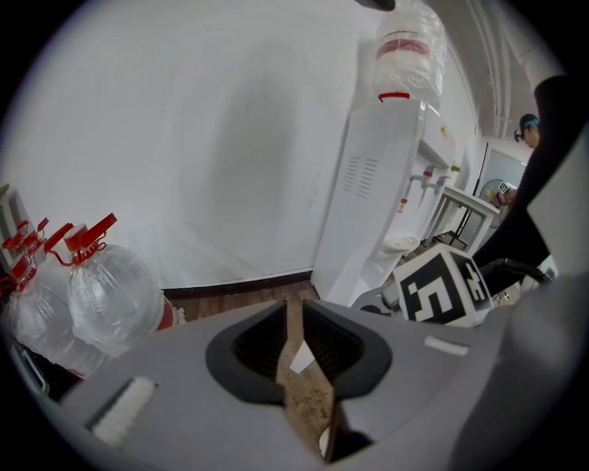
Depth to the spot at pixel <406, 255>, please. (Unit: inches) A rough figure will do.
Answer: ~45 in
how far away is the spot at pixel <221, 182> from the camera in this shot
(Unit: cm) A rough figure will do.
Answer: ~38 cm
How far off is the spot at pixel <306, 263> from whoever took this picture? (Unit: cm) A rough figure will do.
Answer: ~70 cm
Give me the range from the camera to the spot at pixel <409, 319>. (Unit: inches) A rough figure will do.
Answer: ~3 in
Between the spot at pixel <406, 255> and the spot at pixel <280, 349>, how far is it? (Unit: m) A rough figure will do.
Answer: ~1.50 m
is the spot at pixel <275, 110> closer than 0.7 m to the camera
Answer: yes
